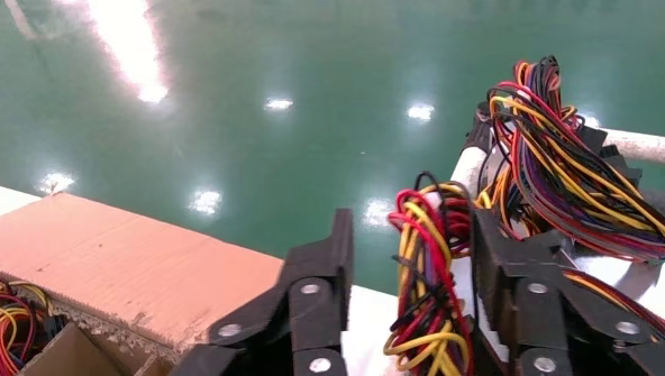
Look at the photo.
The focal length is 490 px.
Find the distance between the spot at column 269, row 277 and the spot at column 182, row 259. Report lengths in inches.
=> 3.4 in
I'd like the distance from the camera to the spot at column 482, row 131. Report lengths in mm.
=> 508 mm
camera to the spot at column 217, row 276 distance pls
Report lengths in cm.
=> 44.4 cm
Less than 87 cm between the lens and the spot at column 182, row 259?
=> yep
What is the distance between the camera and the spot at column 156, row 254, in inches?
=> 18.8 in
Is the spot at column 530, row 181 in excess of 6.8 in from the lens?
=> yep
